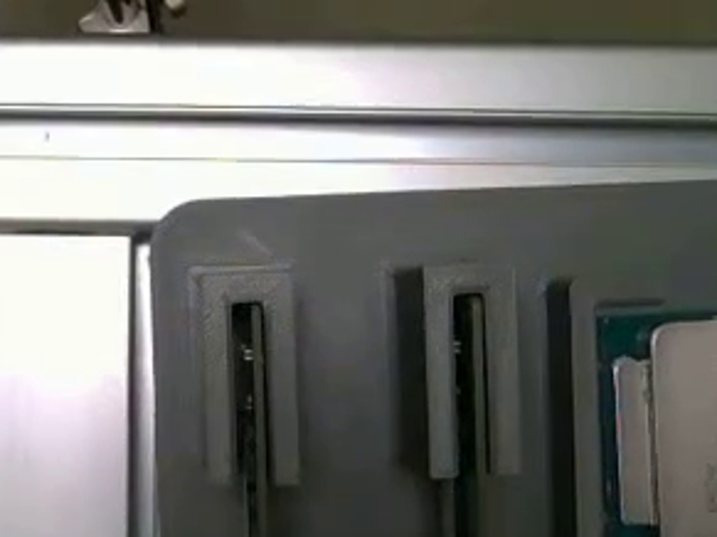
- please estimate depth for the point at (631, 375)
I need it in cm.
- Depth: 17.6 cm.
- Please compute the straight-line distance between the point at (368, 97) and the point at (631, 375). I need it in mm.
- The distance is about 71 mm.
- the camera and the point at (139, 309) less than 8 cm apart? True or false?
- False
